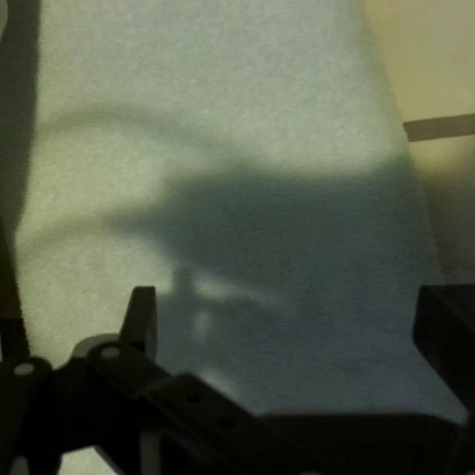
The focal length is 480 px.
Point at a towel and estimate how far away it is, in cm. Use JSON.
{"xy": [194, 72], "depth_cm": 22.6}
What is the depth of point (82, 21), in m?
0.234
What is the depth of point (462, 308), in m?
0.138
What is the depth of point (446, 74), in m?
0.217
